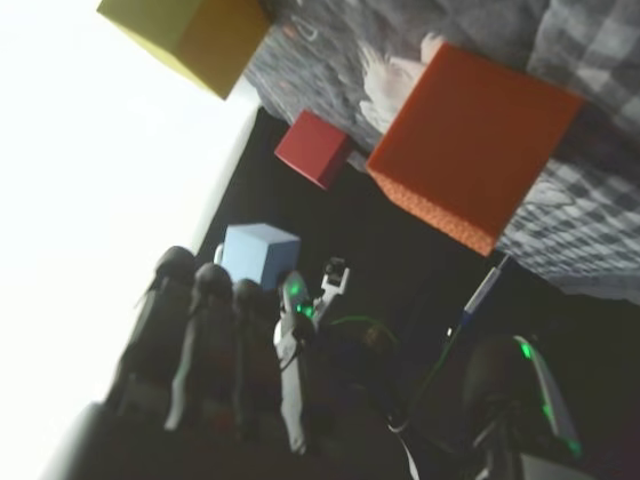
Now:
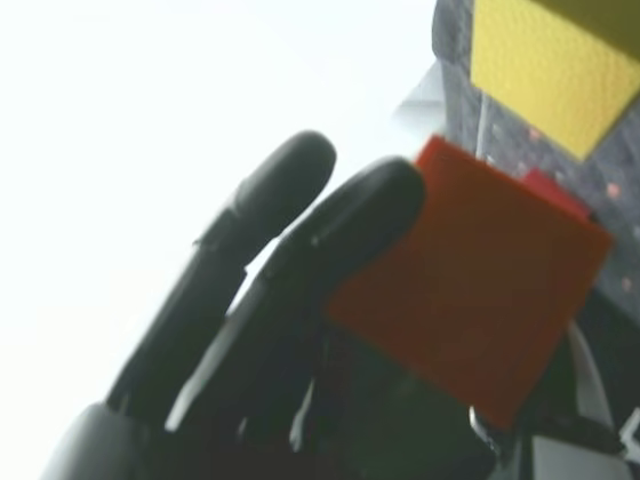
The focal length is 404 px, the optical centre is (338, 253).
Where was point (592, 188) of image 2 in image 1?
[297, 81]
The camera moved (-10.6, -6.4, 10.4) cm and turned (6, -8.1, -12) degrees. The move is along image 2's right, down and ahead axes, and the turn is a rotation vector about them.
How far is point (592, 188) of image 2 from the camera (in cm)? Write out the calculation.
Match in image 1: (297, 81)
Lens distortion: too large to triangulate
Depth ≈ 21.8 cm
